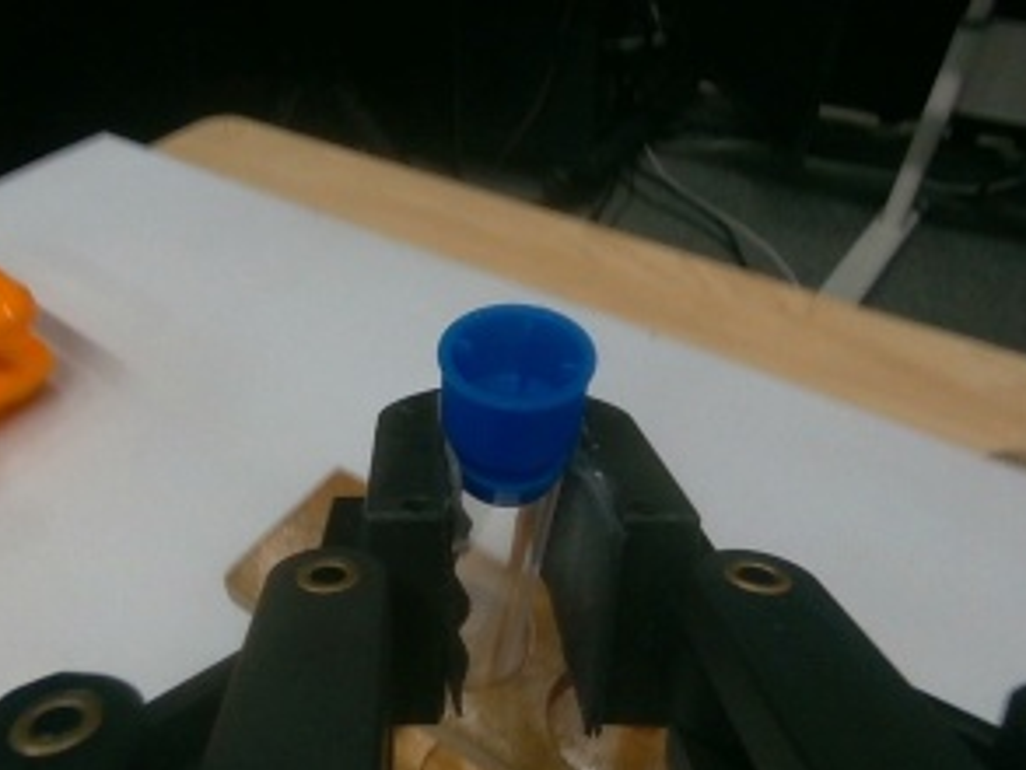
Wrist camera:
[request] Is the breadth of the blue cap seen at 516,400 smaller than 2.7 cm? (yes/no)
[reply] yes
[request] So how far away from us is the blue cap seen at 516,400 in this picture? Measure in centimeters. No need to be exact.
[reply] 7 cm
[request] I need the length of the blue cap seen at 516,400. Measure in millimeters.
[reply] 21 mm
